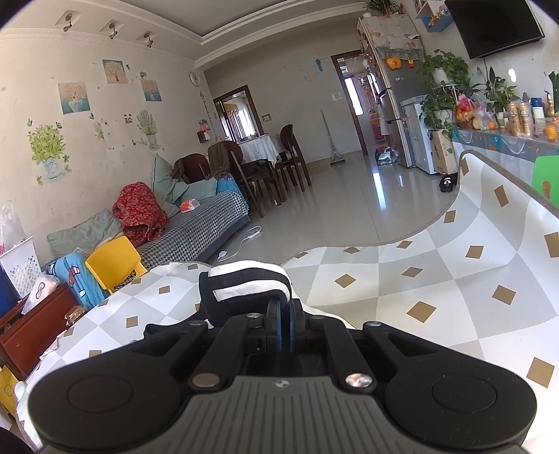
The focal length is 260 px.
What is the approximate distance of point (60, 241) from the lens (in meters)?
1.178

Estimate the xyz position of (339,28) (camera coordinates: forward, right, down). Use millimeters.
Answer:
(3335, 1014, -3764)

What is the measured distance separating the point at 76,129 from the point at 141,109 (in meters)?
0.911

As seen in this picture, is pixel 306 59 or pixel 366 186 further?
pixel 306 59

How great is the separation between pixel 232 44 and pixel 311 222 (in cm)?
317.6

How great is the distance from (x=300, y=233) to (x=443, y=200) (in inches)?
41.91

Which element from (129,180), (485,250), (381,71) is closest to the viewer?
(485,250)

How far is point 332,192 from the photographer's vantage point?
2704 mm

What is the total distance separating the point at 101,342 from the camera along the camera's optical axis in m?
0.640

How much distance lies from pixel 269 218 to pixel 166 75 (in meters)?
2.327

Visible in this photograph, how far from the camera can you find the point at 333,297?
599 mm

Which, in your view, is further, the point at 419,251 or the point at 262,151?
the point at 262,151

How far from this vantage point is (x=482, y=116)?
1.163 m

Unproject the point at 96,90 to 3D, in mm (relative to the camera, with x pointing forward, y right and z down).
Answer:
(1565, -1627, -1347)

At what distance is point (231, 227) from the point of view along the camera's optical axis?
2.120 metres

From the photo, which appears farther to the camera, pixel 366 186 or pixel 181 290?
pixel 366 186

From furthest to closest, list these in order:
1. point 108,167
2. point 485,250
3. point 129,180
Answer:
point 129,180 > point 108,167 > point 485,250

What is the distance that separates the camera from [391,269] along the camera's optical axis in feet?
2.099

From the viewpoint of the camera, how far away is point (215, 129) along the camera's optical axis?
364.1cm

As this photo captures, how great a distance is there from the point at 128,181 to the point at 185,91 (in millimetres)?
1861

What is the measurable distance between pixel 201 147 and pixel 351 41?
3220 millimetres

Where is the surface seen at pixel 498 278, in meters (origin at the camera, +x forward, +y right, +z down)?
(0.384, 0.435, 0.071)

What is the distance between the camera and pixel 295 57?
3.713 meters
